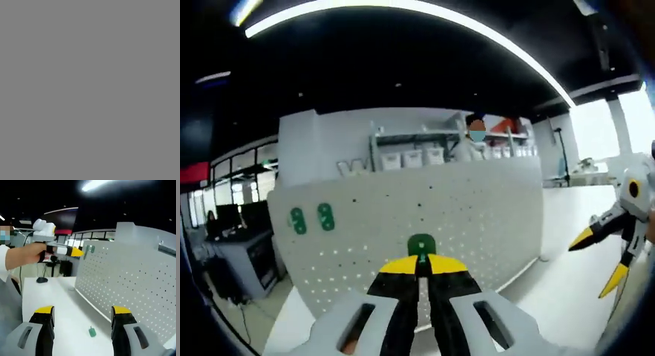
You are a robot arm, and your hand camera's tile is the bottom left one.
How far is the white table at pixel [52, 297] away from the point at [111, 233]?
Answer:
402.7 centimeters
In terms of depth, which comes first from the camera: the white table at pixel [52, 297] or the point at [125, 301]?
Answer:
The point at [125, 301]
how far away is the point at [125, 301] from the point at [66, 318]
Answer:
26.9 centimeters
camera to the point at [66, 318] distance pls
Answer:
28.4 centimeters
Can you tell how far the point at [53, 279] is from the camera?
Answer:
63.2 centimeters
What distance is there between the point at [53, 279] and the point at [68, 285]?
Answer:
16.1 centimeters
